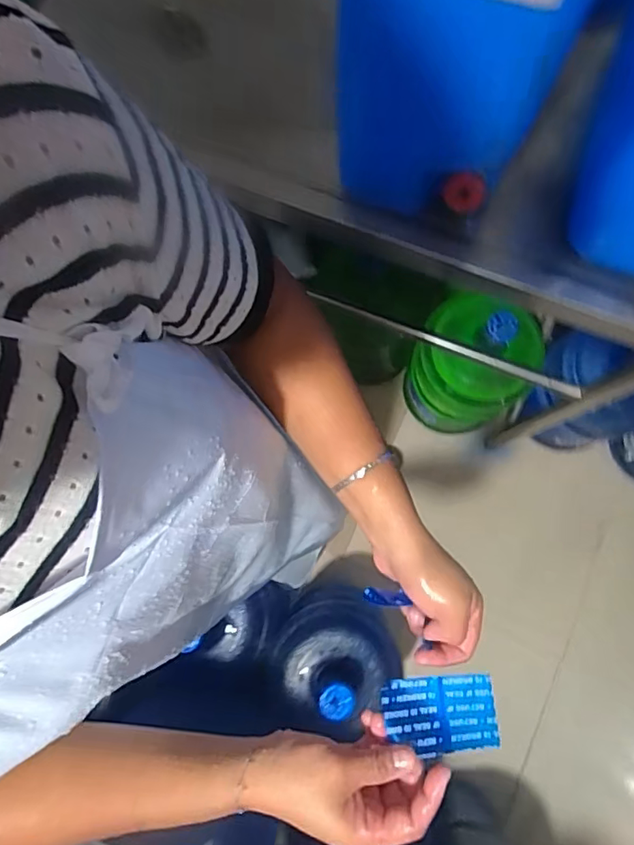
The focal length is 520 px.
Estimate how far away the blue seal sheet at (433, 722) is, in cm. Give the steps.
Edge pixels: (382, 716), (497, 716)
True size ≈ 8.4 cm
Size in pixels = 497 − 382 = 115 px
Depth = focal length × true size / size in pixels = 520 × 8.4 / 115 = 38.0 cm
